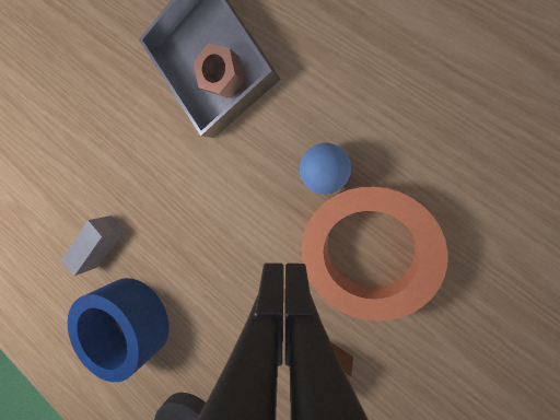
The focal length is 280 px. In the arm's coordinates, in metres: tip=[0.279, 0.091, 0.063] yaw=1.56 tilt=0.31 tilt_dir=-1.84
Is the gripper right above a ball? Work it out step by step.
Ball: at (325, 168)
Spot straight below the gripper: (327, 225)
Error right in the picture ≈ -0.001 m
Error up in the picture ≈ 0.048 m
Picture right, in the arm's axes = (cos(yaw), sin(yaw)) = (cos(1.56), sin(1.56)) = (0.011, 1.000)
Picture up, in the arm's axes = (-sin(yaw), cos(yaw)) = (-1.000, 0.011)
Move = error right × picture right + error up × picture up = -0.001 × (0.011, 1.000) + 0.048 × (-1.000, 0.011) = (-0.048, 0.000) m
Target = tip + move = (0.279, 0.091) + (-0.048, 0.000) = (0.231, 0.091) m
Distance to move = √((-0.048)² + 0.000²) = 0.048 m
Lined up (within 0.02 m)? 0.048 ≥ 0.02, so no
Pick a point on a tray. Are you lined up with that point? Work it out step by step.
Tray: at (186, 43)
Spot straight below the gripper: (327, 225)
Error right in the picture ≈ -0.149 m
Error up in the picture ≈ 0.169 m
Picture right, in the arm's axes = (cos(yaw), sin(yaw)) = (cos(1.56), sin(1.56)) = (0.011, 1.000)
Picture up, in the arm's axes = (-sin(yaw), cos(yaw)) = (-1.000, 0.011)
Move = error right × picture right + error up × picture up = -0.149 × (0.011, 1.000) + 0.169 × (-1.000, 0.011) = (-0.171, -0.147) m
Target = tip + move = (0.279, 0.091) + (-0.171, -0.147) = (0.108, -0.056) m
Distance to move = √((-0.171)² + (-0.147)²) = 0.225 m
Lined up (within 0.02 m)? 0.225 ≥ 0.02, so no
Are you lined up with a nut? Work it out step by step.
Nut: at (209, 67)
Spot straight below the gripper: (327, 225)
Error right in the picture ≈ -0.118 m
Error up in the picture ≈ 0.141 m
Picture right, in the arm's axes = (cos(yaw), sin(yaw)) = (cos(1.56), sin(1.56)) = (0.011, 1.000)
Picture up, in the arm's axes = (-sin(yaw), cos(yaw)) = (-1.000, 0.011)
Move = error right × picture right + error up × picture up = -0.118 × (0.011, 1.000) + 0.141 × (-1.000, 0.011) = (-0.142, -0.116) m
Target = tip + move = (0.279, 0.091) + (-0.142, -0.116) = (0.137, -0.025) m
Distance to move = √((-0.142)² + (-0.116)²) = 0.183 m
Lined up (within 0.02 m)? 0.183 ≥ 0.02, so no
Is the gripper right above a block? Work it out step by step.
Block: at (92, 244)
Spot straight below the gripper: (327, 225)
Error right in the picture ≈ -0.271 m
Error up in the picture ≈ -0.042 m
Picture right, in the arm's axes = (cos(yaw), sin(yaw)) = (cos(1.56), sin(1.56)) = (0.011, 1.000)
Picture up, in the arm's axes = (-sin(yaw), cos(yaw)) = (-1.000, 0.011)
Move = error right × picture right + error up × picture up = -0.271 × (0.011, 1.000) + (-0.042) × (-1.000, 0.011) = (0.039, -0.271) m
Target = tip + move = (0.279, 0.091) + (0.039, -0.271) = (0.318, -0.180) m
Distance to move = √(0.039² + (-0.271)²) = 0.274 m
Lined up (within 0.02 m)? 0.274 ≥ 0.02, so no
